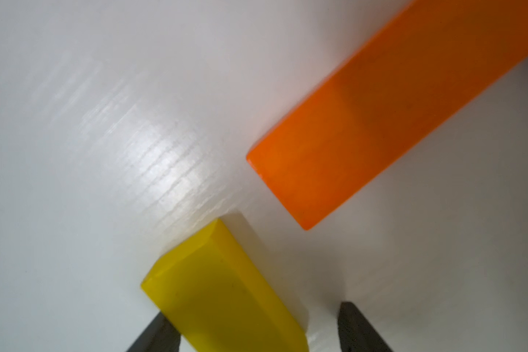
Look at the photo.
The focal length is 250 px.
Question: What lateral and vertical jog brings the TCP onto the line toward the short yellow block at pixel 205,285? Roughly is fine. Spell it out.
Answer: Left two centimetres and up three centimetres

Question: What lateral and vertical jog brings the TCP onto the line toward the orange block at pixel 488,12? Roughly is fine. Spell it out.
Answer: Right six centimetres and up ten centimetres

